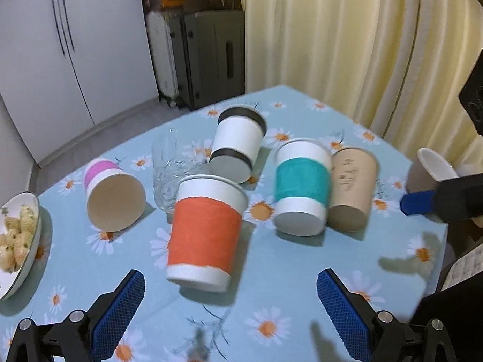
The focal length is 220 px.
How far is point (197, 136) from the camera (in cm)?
35.4
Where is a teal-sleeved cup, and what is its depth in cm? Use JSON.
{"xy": [303, 161], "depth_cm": 21.3}
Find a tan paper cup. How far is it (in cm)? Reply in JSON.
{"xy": [354, 166], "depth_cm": 21.7}
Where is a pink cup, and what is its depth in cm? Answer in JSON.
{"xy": [115, 196], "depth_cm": 21.4}
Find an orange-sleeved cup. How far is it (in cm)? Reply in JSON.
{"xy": [210, 206], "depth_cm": 18.1}
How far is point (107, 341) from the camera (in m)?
0.063
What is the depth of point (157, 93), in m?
1.308
